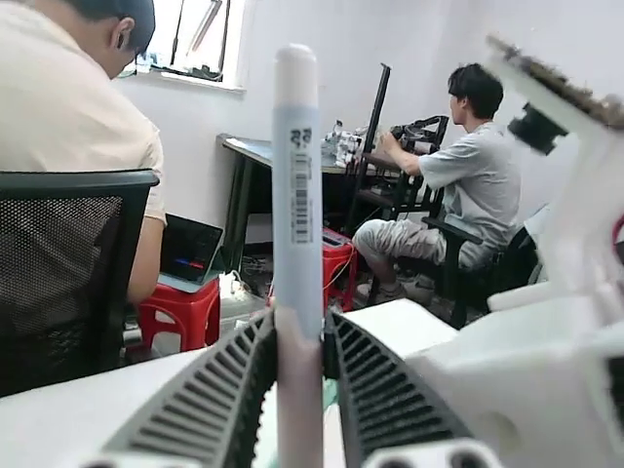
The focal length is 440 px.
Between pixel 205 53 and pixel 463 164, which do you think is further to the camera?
pixel 205 53

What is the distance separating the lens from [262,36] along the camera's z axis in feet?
8.24

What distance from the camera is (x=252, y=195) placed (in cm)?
263.8

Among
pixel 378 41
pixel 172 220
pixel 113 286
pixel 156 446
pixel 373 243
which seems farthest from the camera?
pixel 378 41

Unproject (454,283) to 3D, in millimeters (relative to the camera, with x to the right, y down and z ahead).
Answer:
(594, 206, 1846)

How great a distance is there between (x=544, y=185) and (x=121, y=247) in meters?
2.46

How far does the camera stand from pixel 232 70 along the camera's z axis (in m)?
2.50

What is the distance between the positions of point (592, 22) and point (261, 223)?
230.1cm

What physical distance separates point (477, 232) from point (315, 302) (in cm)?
180.3

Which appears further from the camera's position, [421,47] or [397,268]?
[421,47]

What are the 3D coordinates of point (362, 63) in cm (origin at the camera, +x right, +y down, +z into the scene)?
(33.3, -115.4, 299.5)

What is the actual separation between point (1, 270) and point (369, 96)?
113.01 inches

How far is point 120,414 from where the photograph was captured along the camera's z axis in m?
0.39

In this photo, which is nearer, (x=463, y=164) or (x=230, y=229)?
(x=463, y=164)

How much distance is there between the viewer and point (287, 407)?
12.4 centimetres

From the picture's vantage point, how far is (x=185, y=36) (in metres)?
2.33

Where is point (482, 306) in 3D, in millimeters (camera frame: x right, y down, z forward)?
(711, 305, 1859)

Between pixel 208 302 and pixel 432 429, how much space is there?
1.33 metres

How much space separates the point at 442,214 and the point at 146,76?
5.228 feet

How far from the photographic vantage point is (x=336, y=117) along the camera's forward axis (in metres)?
3.01

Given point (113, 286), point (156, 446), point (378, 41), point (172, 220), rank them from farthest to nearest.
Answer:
point (378, 41)
point (172, 220)
point (113, 286)
point (156, 446)

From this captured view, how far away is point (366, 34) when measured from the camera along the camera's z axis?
115.62 inches

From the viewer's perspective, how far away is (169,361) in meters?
0.47
